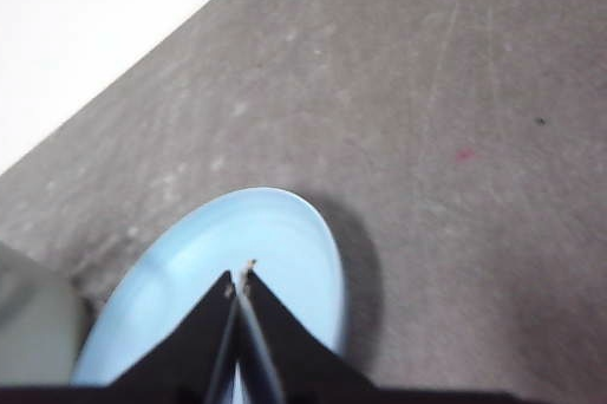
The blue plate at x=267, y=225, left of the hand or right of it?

Right for the blue plate at x=267, y=225.

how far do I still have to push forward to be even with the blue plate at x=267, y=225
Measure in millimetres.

Roughly 184 millimetres ahead of the tips.

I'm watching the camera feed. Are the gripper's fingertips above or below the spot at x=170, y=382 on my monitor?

In the 2D image, the gripper's fingertips are above the spot at x=170, y=382.

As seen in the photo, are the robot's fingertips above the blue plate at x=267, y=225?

No.

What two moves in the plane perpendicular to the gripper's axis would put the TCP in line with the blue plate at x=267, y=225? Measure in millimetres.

It's 19 millimetres to the right and 73 millimetres down.

